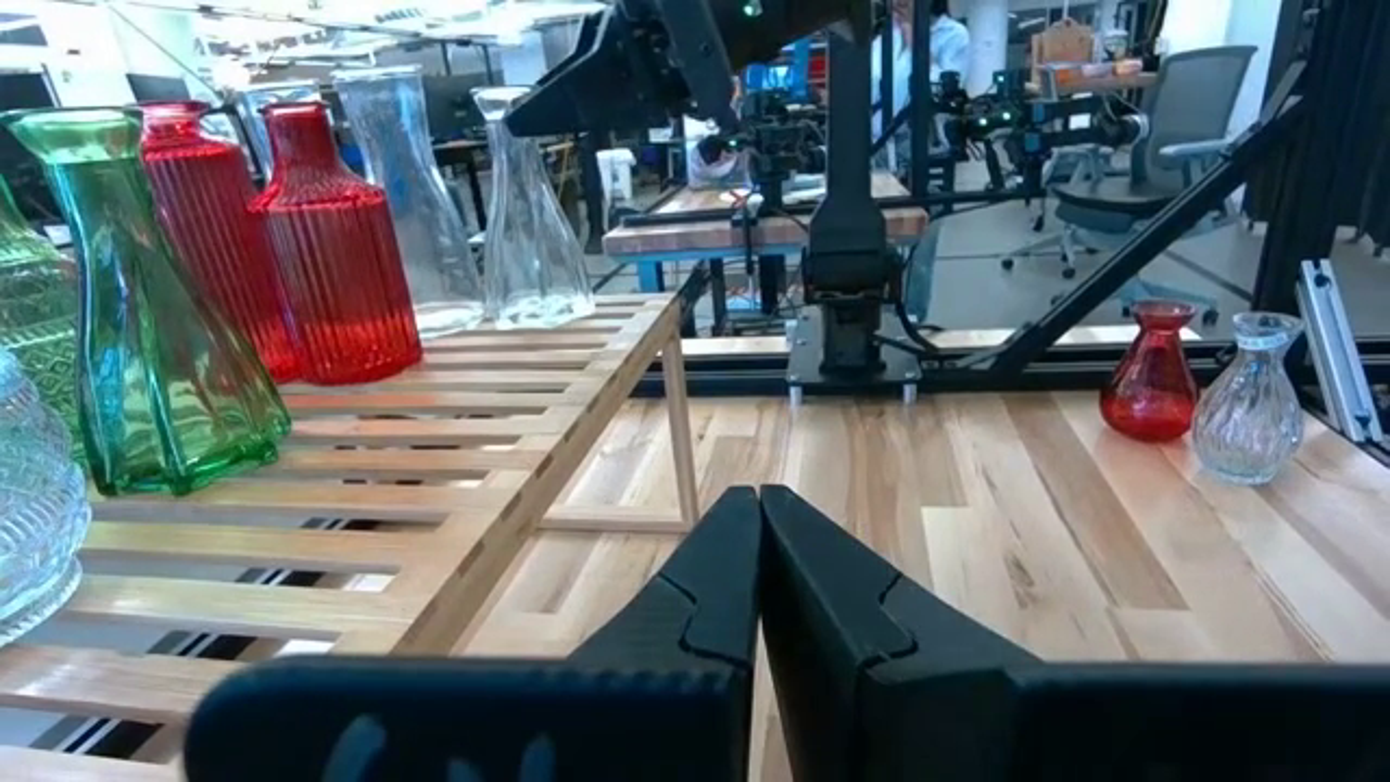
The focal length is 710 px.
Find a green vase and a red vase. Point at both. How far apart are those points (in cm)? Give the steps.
Green vase: at (181, 409), depth ≈ 24.7 cm
Red vase: at (1152, 392), depth ≈ 54.2 cm
Offset in the image plane ≈ 53.5 cm
Depth offset = 54.2 - 24.7 = 29.5 cm
Total distance = sqrt(offset in the image plane^2 + depth offset^2) = sqrt(53.5^2 + 29.5^2) = 61.1 cm
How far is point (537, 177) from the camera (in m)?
0.37
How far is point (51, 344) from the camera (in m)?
0.25
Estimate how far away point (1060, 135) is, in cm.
162.9
